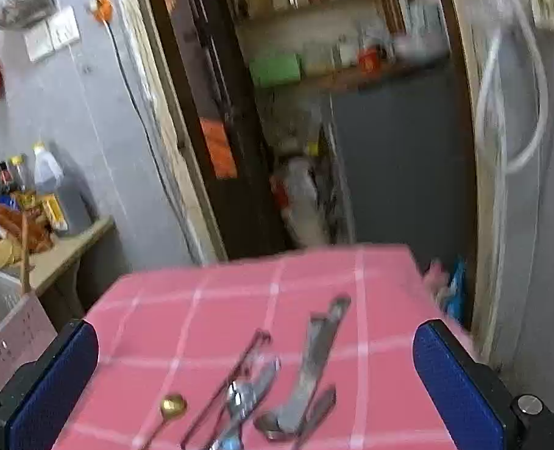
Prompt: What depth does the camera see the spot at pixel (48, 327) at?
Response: about 34.8 cm

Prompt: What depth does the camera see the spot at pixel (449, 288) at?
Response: about 116.1 cm

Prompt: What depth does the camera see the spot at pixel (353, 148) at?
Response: about 111.6 cm

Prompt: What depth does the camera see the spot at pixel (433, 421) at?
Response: about 23.7 cm

